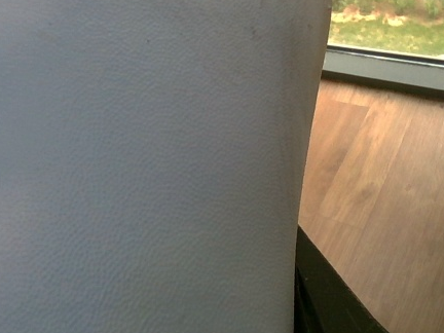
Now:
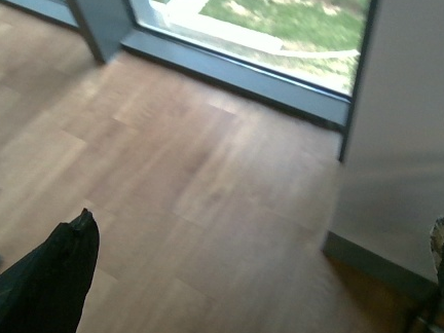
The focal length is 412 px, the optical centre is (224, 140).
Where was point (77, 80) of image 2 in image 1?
hidden
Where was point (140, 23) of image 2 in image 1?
hidden
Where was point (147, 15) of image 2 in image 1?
hidden
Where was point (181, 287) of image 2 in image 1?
hidden
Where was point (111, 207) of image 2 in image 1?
hidden
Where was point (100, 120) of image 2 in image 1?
hidden
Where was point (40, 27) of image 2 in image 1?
hidden
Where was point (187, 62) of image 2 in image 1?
hidden
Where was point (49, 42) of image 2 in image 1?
hidden
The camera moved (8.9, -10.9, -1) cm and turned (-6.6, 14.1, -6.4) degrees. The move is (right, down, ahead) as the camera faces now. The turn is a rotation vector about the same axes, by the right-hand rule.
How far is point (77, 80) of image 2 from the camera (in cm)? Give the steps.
Match in image 1: hidden, so can't triangulate
Estimated depth: about 126.6 cm
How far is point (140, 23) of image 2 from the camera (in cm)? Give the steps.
Match in image 1: hidden, so can't triangulate
Estimated depth: about 130.8 cm
